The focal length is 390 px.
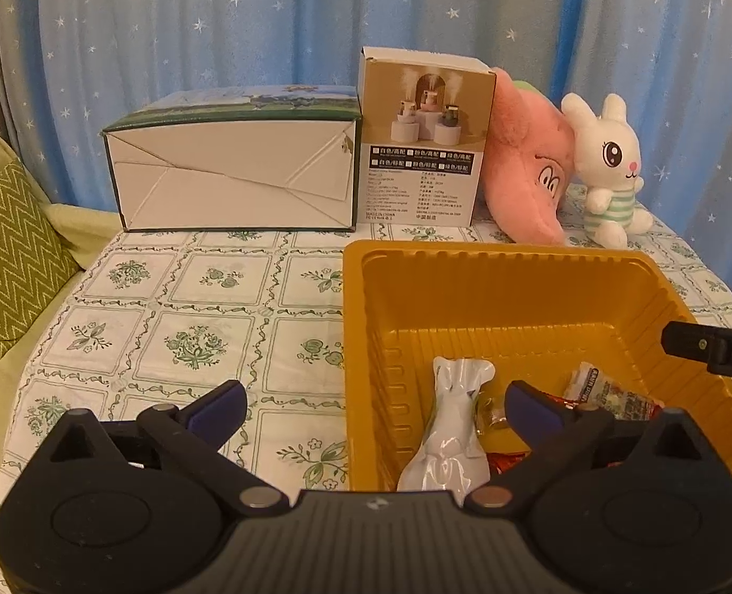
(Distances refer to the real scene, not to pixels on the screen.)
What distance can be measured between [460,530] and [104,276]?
40.1 centimetres

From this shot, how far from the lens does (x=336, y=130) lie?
0.35m

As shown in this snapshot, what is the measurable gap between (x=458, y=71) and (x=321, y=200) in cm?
19.1

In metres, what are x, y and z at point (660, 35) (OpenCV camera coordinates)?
(0.481, -0.428, 0.400)

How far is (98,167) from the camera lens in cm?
84.3

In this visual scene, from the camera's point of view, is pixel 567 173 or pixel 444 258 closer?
pixel 444 258

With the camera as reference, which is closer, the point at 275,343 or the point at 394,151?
the point at 275,343

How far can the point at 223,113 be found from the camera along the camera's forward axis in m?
0.34

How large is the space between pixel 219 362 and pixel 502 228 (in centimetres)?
31.9

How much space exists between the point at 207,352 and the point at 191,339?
0.068ft

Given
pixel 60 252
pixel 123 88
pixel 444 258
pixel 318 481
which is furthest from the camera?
pixel 60 252

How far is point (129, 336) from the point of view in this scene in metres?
0.28

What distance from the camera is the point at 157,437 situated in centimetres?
7.6

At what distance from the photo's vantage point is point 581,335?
12.06 inches

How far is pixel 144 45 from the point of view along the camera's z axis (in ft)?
2.02

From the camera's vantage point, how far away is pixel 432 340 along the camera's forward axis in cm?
29.9

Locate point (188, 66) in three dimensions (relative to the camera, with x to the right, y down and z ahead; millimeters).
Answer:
(-359, -457, 634)

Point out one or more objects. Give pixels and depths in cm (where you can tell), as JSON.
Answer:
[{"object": "green sofa cushion", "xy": [1, 250]}, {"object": "brown product box", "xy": [424, 144], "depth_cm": 38.1}, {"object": "white plush rabbit", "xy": [609, 165], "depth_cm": 37.0}, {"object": "pink plush star", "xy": [532, 176], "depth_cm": 40.0}, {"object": "white wrapped packet", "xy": [453, 446], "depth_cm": 20.5}, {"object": "yellow plastic tray", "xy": [503, 258], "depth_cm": 27.8}]
